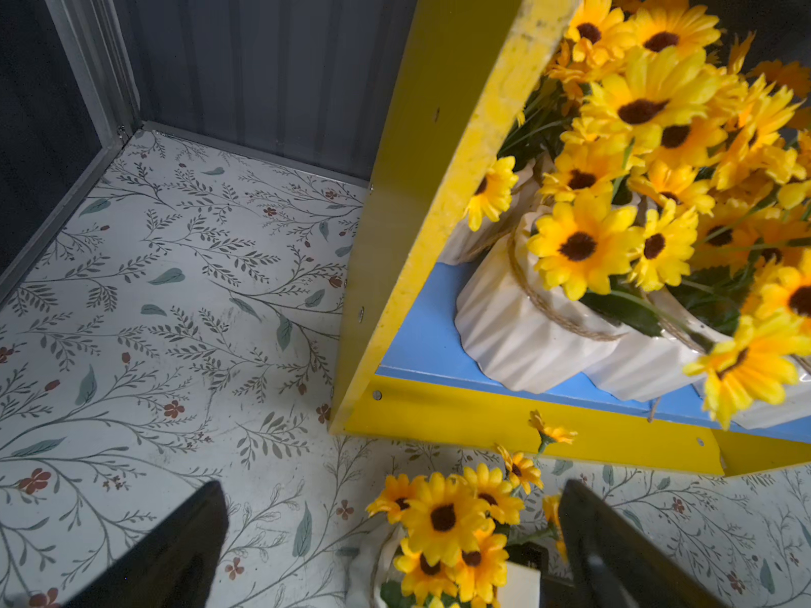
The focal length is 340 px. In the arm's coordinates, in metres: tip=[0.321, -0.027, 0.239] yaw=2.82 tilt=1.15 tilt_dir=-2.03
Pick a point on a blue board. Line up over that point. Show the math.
Blue board: at (427, 355)
Where the gripper would land: (307, 553)
Gap right in the picture ≈ 0.048 m
Gap up in the picture ≈ 0.093 m
Picture right, in the arm's axes = (cos(yaw), sin(yaw)) = (cos(2.82), sin(2.82)) = (-0.949, 0.316)
Picture up, in the arm's axes = (-sin(yaw), cos(yaw)) = (-0.316, -0.949)
Move = gap right × picture right + gap up × picture up = 0.048 × (-0.949, 0.316) + 0.093 × (-0.316, -0.949) = (-0.075, -0.073) m
Target = tip + move = (0.321, -0.027) + (-0.075, -0.073) = (0.246, -0.100) m
Length of the move = √((-0.075)² + (-0.073)²) = 0.105 m
Lined up to begin with (within 0.02 m)? 0.105 ≥ 0.02, so no
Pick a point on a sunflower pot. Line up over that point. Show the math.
Sunflower pot: at (528, 353)
Where the gripper would land: (307, 553)
Gap right in the picture ≈ 0.094 m
Gap up in the picture ≈ 0.081 m
Picture right, in the arm's axes = (cos(yaw), sin(yaw)) = (cos(2.82), sin(2.82)) = (-0.949, 0.316)
Picture up, in the arm's axes = (-sin(yaw), cos(yaw)) = (-0.316, -0.949)
Move = gap right × picture right + gap up × picture up = 0.094 × (-0.949, 0.316) + 0.081 × (-0.316, -0.949) = (-0.115, -0.047) m
Target = tip + move = (0.321, -0.027) + (-0.115, -0.047) = (0.206, -0.074) m
Length of the move = √((-0.115)² + (-0.047)²) = 0.124 m
Lined up to begin with (within 0.02 m)? 0.124 ≥ 0.02, so no
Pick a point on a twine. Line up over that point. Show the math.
Twine: at (599, 336)
Where the gripper would land: (307, 553)
Gap right in the picture ≈ 0.116 m
Gap up in the picture ≈ 0.078 m
Picture right, in the arm's axes = (cos(yaw), sin(yaw)) = (cos(2.82), sin(2.82)) = (-0.949, 0.316)
Picture up, in the arm's axes = (-sin(yaw), cos(yaw)) = (-0.316, -0.949)
Move = gap right × picture right + gap up × picture up = 0.116 × (-0.949, 0.316) + 0.078 × (-0.316, -0.949) = (-0.135, -0.037) m
Target = tip + move = (0.321, -0.027) + (-0.135, -0.037) = (0.186, -0.064) m
Length of the move = √((-0.135)² + (-0.037)²) = 0.140 m
Lined up to begin with (within 0.02 m)? 0.140 ≥ 0.02, so no
